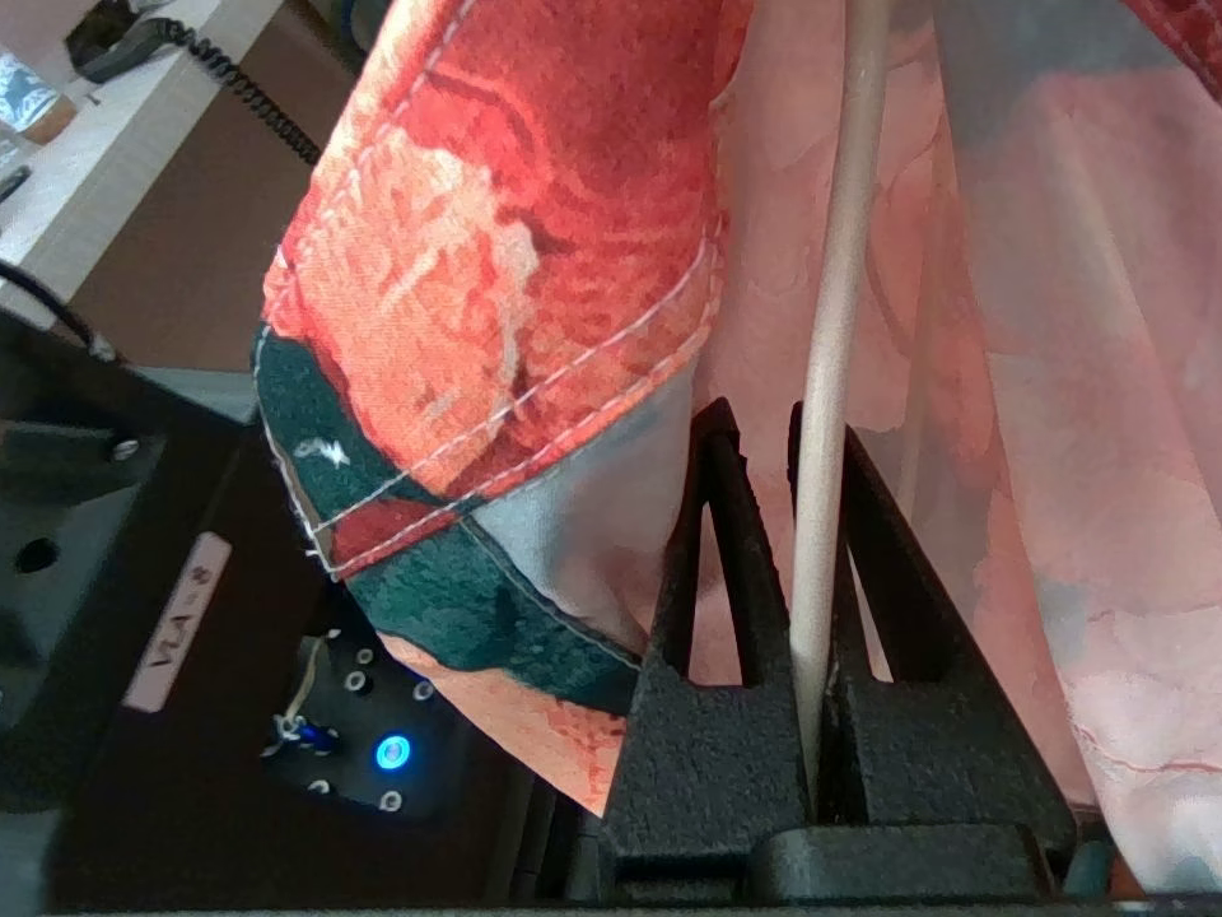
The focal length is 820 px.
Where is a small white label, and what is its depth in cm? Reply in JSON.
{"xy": [206, 562], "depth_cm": 20.0}
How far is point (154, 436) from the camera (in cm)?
19.8
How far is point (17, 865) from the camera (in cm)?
16.7
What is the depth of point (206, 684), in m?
0.201
